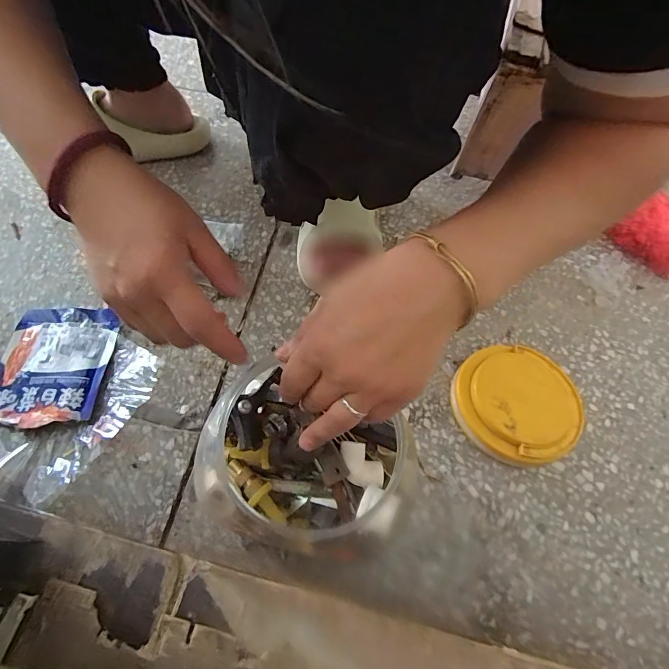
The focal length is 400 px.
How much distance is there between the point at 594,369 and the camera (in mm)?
462

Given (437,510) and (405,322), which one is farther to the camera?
(437,510)

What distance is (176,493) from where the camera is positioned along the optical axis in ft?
1.16

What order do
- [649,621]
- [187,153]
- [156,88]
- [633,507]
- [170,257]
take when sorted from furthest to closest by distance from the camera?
[187,153], [156,88], [633,507], [649,621], [170,257]

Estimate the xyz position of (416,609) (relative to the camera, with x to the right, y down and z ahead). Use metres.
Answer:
(0.063, 0.217, 0.331)

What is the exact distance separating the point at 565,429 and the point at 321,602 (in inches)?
11.34

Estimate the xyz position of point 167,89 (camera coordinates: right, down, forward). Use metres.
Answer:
(-0.229, -0.335, 0.513)

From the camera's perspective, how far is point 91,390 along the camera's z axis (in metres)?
0.38

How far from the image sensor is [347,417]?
0.802 feet

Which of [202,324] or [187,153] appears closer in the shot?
[202,324]

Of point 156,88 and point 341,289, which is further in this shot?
point 156,88

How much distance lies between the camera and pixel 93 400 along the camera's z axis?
14.62 inches

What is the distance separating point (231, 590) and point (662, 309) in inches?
21.95

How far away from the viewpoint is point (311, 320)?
0.790ft

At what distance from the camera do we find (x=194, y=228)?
9.18 inches

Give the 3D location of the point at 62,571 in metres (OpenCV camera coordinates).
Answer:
(-0.152, 0.131, 0.215)

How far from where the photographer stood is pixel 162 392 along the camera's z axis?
1.299ft

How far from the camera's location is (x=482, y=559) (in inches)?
14.21

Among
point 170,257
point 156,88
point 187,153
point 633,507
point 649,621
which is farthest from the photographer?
point 187,153

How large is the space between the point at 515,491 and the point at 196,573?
0.966 feet

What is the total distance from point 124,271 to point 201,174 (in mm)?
406

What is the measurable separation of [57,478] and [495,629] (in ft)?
1.25

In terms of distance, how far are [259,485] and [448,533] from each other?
0.18 metres
